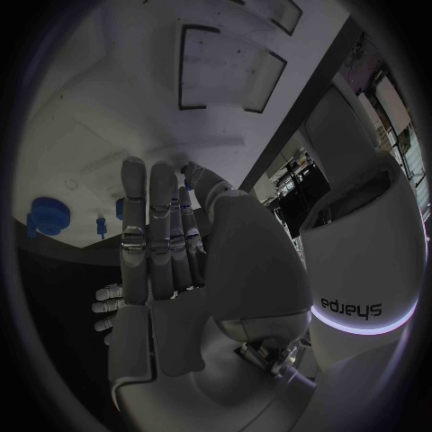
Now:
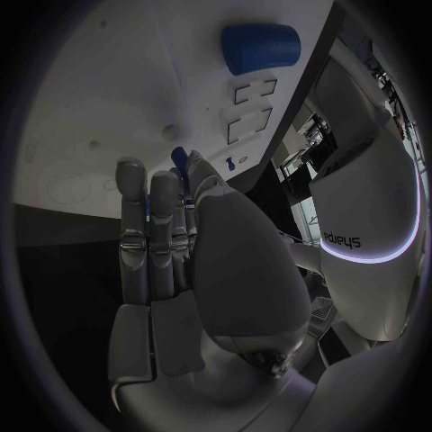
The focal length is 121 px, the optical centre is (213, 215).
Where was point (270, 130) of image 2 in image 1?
[259, 141]
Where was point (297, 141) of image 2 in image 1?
[267, 188]
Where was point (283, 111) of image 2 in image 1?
[284, 111]
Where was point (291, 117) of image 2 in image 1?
[287, 134]
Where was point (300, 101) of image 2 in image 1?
[305, 109]
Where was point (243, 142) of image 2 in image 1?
[215, 142]
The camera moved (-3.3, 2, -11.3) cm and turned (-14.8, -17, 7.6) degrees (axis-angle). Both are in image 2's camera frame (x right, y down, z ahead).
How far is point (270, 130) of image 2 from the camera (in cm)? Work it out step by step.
Same point in image 1: (259, 141)
Lens distortion: too large to triangulate
Depth by eye ≈ 20.7 cm
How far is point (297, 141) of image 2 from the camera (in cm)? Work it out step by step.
Same point in image 1: (267, 188)
Lens distortion: too large to triangulate
Depth by eye ≈ 123.0 cm
